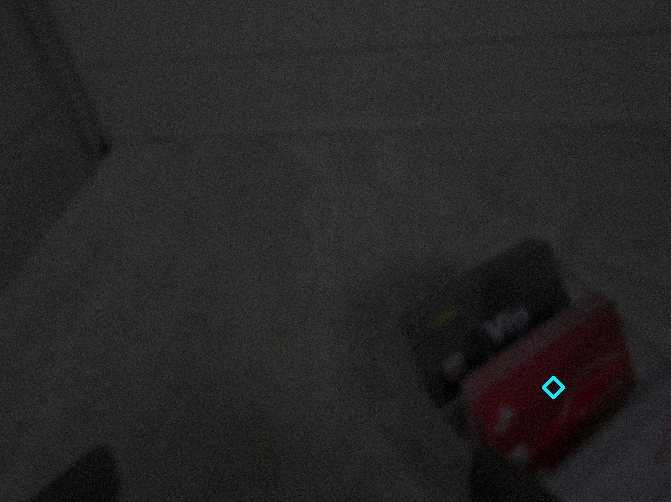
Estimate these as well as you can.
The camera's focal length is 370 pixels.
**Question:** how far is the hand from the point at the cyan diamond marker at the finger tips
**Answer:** 12.3 cm, roughly.

